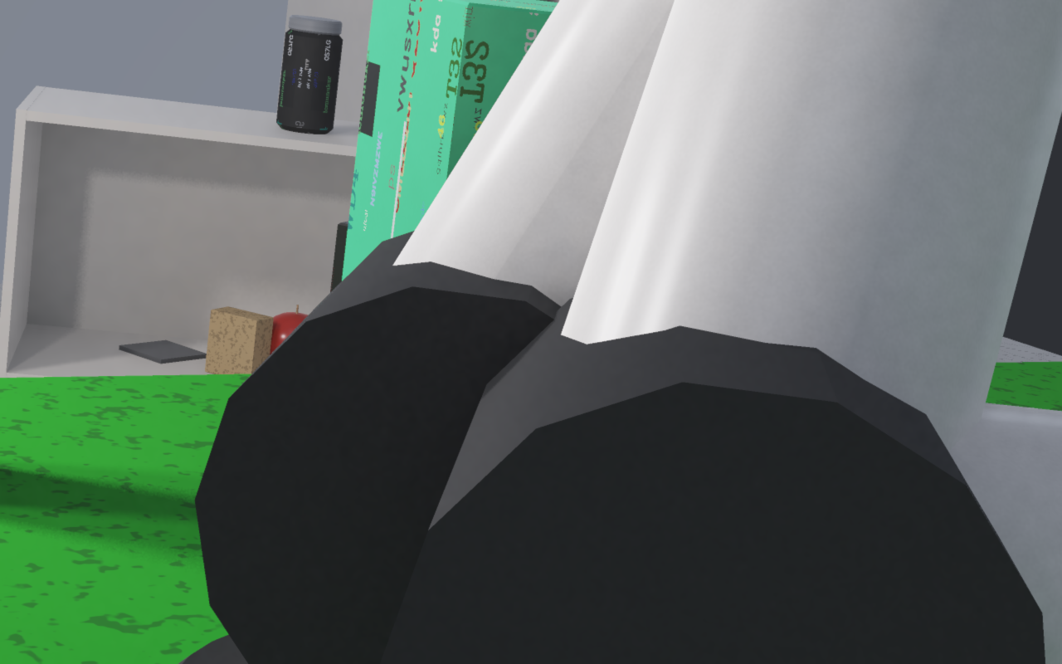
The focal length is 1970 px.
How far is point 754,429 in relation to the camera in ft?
0.942

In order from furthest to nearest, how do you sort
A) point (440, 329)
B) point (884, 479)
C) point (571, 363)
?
point (440, 329) → point (571, 363) → point (884, 479)

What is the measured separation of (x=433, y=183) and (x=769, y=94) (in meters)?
0.188

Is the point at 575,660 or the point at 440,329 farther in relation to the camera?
the point at 440,329

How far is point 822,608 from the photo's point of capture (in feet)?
0.956

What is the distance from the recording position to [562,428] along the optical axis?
0.289m

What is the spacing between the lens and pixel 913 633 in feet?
0.956

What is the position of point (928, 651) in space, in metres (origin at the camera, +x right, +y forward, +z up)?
(0.059, 0.292, -0.047)

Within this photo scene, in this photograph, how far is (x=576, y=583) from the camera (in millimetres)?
293

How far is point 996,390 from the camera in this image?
109.5 cm

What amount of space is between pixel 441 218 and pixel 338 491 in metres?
0.066

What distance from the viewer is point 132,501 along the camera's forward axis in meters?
0.700

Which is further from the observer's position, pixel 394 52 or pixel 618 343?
pixel 394 52

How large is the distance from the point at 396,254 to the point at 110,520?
0.855 ft

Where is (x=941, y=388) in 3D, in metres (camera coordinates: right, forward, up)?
(0.069, 0.333, -0.009)

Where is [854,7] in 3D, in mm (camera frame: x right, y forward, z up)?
(56, 344, 57)

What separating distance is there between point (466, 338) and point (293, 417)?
39 mm

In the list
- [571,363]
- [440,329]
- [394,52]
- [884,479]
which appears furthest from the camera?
[394,52]

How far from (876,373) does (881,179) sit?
34 millimetres

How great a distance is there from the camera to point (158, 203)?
7.770 feet

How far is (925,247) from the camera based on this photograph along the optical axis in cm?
33.4

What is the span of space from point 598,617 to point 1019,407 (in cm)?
11.2

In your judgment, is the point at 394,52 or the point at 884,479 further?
the point at 394,52
